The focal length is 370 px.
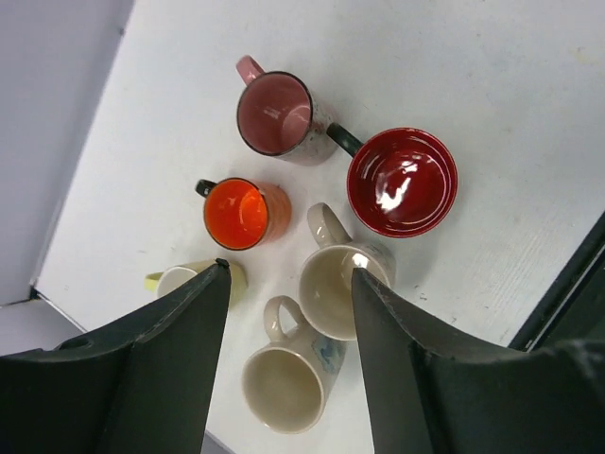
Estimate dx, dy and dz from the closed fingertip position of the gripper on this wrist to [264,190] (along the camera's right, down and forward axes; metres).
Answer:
(-0.038, -0.065, 0.293)

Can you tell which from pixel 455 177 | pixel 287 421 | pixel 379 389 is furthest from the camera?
pixel 287 421

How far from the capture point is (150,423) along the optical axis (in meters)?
0.076

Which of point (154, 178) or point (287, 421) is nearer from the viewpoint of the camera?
point (287, 421)

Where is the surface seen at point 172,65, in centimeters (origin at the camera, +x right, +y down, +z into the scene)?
(-19.4, -25.1, 55.9)

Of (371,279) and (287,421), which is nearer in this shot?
(371,279)

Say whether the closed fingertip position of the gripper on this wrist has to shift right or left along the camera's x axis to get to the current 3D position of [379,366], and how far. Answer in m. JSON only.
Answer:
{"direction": "right", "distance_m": 0.025}

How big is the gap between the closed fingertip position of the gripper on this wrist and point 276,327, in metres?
0.262

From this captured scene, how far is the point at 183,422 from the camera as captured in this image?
96mm

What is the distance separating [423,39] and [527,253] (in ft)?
0.907

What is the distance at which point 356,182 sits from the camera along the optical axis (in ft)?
1.274

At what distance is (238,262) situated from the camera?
54.3 cm

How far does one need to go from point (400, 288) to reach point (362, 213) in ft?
0.458

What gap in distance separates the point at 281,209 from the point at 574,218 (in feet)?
1.081

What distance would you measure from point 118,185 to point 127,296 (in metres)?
0.185

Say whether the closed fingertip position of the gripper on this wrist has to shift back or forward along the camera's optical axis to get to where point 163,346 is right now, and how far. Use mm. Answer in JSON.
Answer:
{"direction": "back", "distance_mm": 67}

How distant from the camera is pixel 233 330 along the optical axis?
0.554 meters

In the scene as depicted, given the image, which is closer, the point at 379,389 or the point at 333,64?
the point at 379,389

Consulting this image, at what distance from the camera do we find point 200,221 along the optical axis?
22.05 inches

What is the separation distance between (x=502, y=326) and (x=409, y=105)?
28.4cm

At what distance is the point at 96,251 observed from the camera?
635 mm

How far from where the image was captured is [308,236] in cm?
50.4

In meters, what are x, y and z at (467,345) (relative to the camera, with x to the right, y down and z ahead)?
(0.033, 0.022, 0.072)

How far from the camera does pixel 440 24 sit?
1.413 feet

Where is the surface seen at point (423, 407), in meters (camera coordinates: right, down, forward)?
(0.020, 0.029, 0.061)

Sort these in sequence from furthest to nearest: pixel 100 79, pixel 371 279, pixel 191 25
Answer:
pixel 100 79 → pixel 191 25 → pixel 371 279

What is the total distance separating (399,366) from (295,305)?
374 mm
